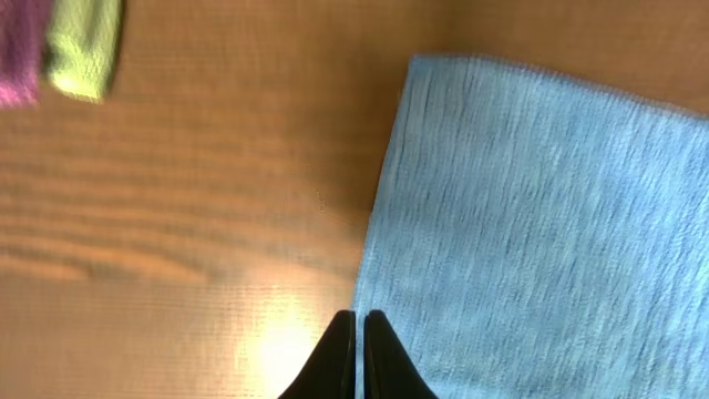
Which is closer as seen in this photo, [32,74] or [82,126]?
[32,74]

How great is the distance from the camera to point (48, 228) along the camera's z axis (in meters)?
0.176

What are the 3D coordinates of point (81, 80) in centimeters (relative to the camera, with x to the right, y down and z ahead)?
(-12.3, -5.3, 15.8)

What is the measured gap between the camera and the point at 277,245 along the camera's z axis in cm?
17.5

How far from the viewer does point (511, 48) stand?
0.553 feet

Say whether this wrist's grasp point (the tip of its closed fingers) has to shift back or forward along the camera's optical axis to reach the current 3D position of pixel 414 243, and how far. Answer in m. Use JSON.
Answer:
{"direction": "forward", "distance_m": 0.078}

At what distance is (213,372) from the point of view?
0.179 metres

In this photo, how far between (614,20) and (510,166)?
0.275 ft

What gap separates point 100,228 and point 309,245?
104 mm

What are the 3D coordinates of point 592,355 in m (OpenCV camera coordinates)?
(0.116, 0.077, 0.176)

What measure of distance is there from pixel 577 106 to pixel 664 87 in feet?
0.140

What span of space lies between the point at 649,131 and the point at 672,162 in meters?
0.019

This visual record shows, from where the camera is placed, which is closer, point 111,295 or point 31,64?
point 31,64

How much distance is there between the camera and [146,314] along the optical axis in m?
0.178

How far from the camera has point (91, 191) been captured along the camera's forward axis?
175 mm

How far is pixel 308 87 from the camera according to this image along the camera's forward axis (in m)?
0.170

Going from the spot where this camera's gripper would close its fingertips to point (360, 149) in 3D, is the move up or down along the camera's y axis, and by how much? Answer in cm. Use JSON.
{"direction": "up", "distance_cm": 5.8}

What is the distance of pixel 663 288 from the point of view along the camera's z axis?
0.567 feet

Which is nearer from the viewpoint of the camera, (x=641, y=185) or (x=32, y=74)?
(x=32, y=74)

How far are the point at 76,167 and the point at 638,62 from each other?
0.902ft

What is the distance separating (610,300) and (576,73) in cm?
11.1

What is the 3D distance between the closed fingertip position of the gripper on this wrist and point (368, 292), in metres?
0.081

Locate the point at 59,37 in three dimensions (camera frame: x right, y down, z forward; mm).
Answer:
(-120, -66, 143)

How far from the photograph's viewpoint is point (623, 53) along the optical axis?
16.8cm

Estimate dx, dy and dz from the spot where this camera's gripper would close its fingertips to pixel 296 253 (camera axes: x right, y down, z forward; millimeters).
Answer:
(-29, -8, 80)
